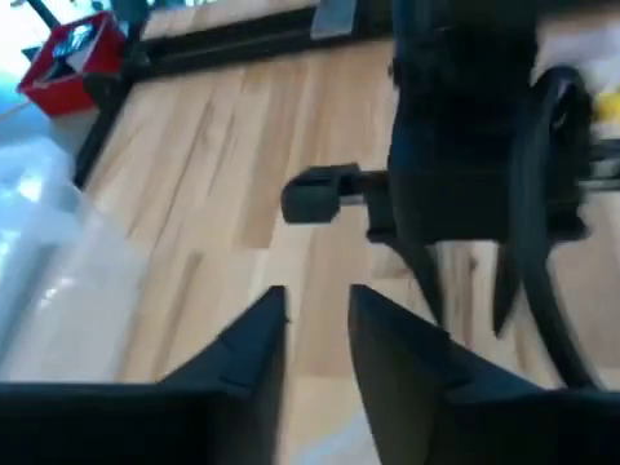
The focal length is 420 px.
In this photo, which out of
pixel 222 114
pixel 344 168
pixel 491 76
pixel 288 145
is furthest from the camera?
pixel 222 114

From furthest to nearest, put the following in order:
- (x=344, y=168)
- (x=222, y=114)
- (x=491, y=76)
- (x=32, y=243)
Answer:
(x=222, y=114), (x=32, y=243), (x=344, y=168), (x=491, y=76)

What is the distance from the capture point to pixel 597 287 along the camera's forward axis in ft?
0.950

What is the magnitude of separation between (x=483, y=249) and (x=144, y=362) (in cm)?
29.1

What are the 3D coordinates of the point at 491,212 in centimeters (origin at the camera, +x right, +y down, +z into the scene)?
(5.7, -0.6, 13.9)

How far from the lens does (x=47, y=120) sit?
2248 millimetres

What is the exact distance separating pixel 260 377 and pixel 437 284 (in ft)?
0.573

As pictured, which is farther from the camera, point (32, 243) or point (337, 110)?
point (337, 110)

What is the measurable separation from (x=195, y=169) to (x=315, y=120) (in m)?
0.142

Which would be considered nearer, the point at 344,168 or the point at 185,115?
the point at 344,168

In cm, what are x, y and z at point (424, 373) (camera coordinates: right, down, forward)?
(1.7, 2.2, 6.6)

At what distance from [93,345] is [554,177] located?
0.384m

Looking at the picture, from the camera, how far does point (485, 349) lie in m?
0.288

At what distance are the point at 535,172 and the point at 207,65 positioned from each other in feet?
1.703

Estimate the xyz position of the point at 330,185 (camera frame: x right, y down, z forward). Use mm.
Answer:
(9, -23, 206)

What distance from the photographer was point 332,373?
304 millimetres

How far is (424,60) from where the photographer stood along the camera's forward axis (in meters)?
0.169

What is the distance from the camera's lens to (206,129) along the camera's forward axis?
48.9cm

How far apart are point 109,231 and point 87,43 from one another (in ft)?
7.669

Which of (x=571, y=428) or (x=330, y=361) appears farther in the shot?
(x=330, y=361)

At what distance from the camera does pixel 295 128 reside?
0.448m

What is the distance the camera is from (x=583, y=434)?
0.037 m

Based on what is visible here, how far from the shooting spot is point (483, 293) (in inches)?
12.08
